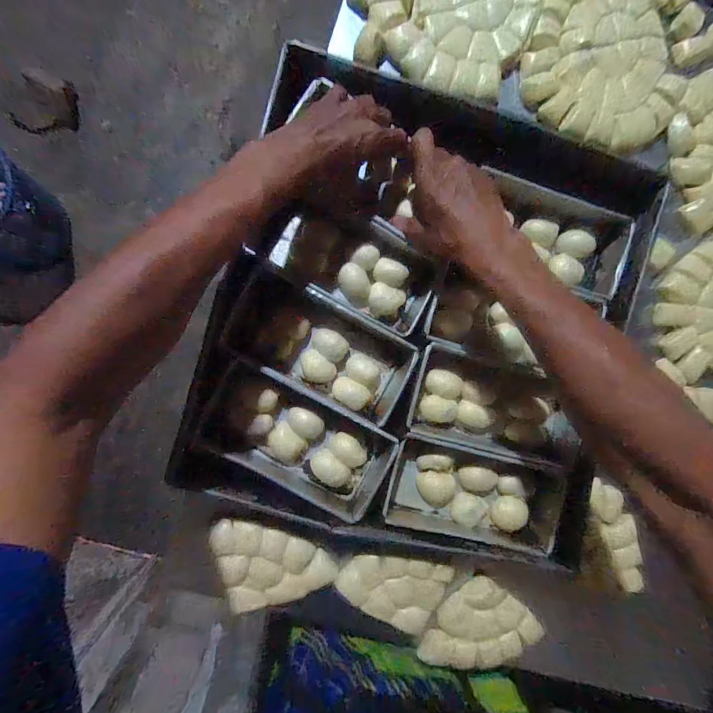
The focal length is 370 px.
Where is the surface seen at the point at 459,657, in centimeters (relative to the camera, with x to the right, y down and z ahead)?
(12.1, 35.4, 43.4)

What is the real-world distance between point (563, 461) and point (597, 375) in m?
0.182

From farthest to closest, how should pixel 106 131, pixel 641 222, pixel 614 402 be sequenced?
pixel 106 131 > pixel 641 222 > pixel 614 402

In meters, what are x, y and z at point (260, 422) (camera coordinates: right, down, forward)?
(-0.104, 0.071, 0.397)

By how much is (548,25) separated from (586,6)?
0.172 feet

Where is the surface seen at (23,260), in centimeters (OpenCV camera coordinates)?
(-93.7, -26.9, 103.4)

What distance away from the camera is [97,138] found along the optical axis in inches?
49.96

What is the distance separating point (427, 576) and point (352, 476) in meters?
0.145

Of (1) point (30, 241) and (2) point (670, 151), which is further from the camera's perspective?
(1) point (30, 241)

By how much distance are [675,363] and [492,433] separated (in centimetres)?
24.8

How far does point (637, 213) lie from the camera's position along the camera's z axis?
40.9 cm

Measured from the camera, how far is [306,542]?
42.5cm

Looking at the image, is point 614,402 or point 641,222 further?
point 641,222

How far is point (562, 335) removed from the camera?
285 mm

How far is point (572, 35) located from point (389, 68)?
0.219 metres

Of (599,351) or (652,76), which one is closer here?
(599,351)

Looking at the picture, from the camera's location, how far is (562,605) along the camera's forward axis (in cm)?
48.1

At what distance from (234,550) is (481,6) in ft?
2.236

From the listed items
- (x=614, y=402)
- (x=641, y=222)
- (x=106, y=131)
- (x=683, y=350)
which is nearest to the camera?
(x=614, y=402)

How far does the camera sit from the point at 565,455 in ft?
1.357

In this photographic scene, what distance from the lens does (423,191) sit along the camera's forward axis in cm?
35.0

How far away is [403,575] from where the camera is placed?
1.404 ft

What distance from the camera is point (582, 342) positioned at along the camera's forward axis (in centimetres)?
27.8
